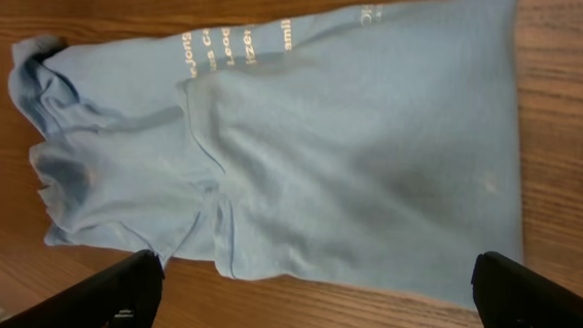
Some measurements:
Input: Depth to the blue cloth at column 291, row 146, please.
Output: 22.6 cm, roughly.
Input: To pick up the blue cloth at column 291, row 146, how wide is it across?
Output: The blue cloth at column 291, row 146: about 17.9 cm.
